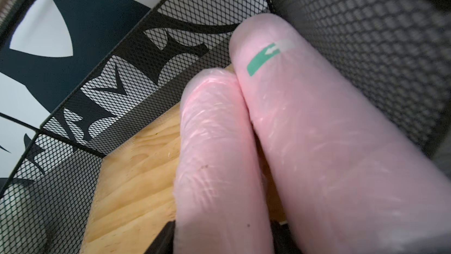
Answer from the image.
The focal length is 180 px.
What is the current distance between the fingertips and the pink roll seen at (x=220, y=158)?
Answer:
Around 1.5 in.
